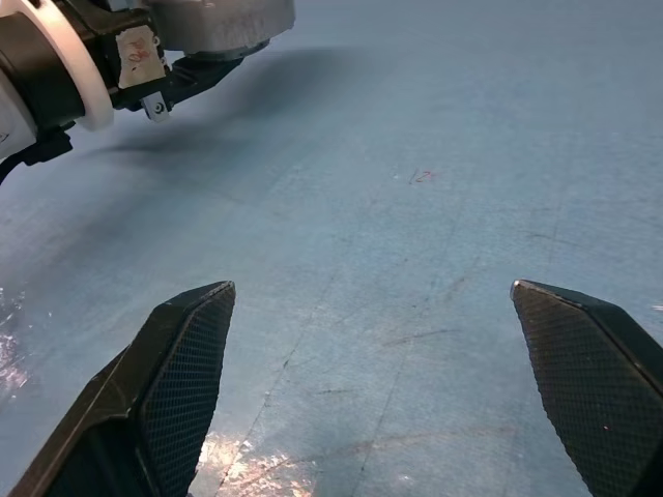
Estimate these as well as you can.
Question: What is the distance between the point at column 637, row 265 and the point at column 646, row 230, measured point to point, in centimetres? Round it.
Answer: 2 cm.

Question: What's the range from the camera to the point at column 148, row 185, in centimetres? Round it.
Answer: 26 cm.

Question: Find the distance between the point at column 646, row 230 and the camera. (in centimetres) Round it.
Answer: 16 cm.

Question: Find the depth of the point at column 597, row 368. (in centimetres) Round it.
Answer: 7 cm.

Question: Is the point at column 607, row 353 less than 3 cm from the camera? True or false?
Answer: False.

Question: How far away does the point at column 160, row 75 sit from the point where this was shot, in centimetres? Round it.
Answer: 20 cm.

